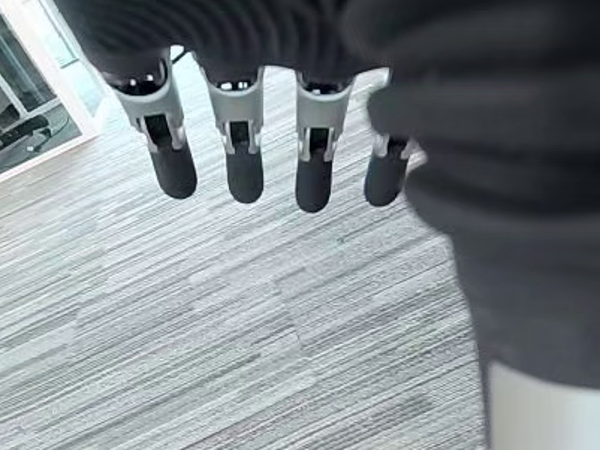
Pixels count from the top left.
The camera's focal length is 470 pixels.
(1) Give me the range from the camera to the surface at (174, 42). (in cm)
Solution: approx. 8.8 centimeters
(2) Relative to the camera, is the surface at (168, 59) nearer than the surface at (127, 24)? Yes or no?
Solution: no
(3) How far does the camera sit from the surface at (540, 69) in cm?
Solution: approx. 5.2 centimeters
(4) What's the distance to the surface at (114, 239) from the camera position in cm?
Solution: approx. 118.1 centimeters
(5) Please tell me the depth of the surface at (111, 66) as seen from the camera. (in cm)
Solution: approx. 10.0 centimeters
